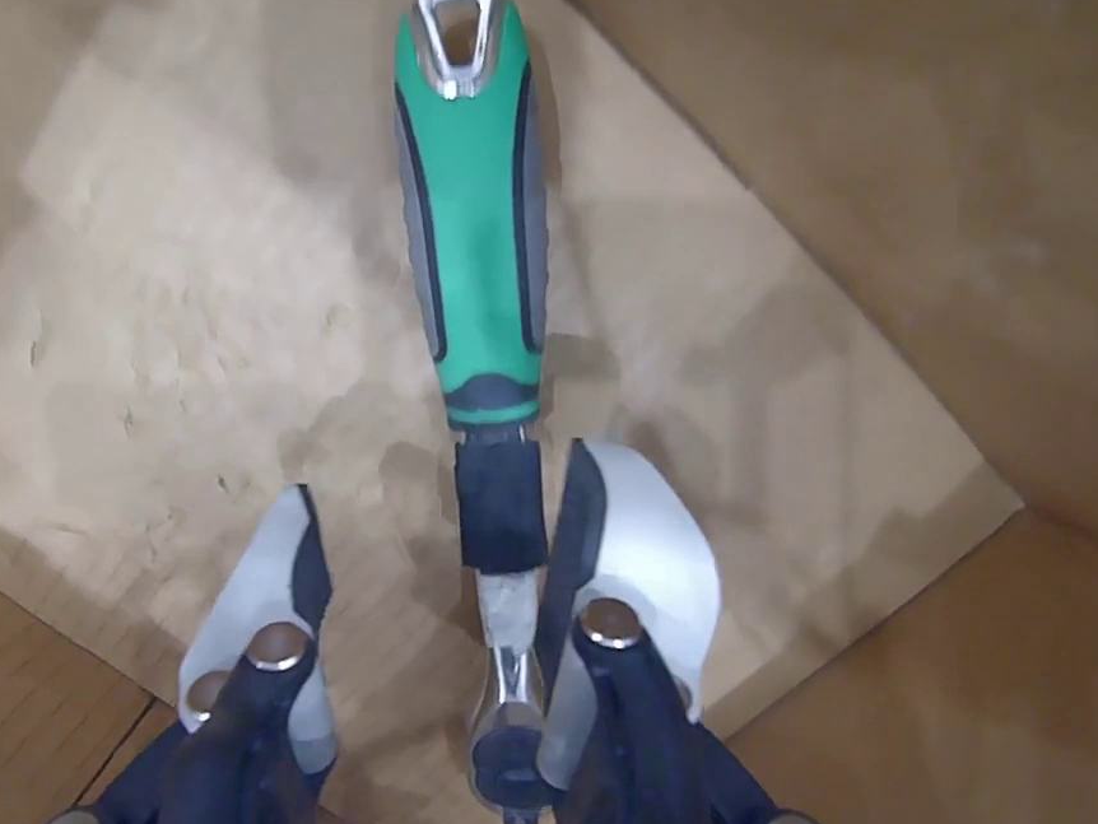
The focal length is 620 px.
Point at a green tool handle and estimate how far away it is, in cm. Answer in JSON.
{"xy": [471, 156], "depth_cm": 11.4}
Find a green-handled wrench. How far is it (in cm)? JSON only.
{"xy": [465, 99], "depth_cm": 11.1}
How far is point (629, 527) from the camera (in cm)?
9.4
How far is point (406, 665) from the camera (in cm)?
18.5
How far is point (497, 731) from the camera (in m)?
0.16
